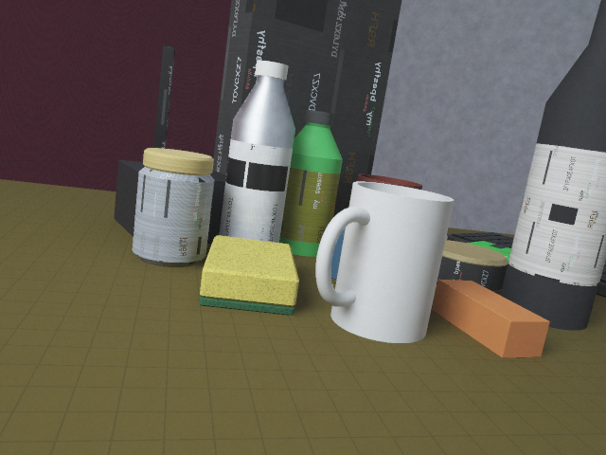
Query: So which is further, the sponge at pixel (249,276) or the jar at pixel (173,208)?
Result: the jar
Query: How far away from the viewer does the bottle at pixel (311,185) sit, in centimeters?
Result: 53.2 centimeters
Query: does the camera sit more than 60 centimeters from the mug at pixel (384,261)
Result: no
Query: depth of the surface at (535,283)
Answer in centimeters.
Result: 43.8 centimeters
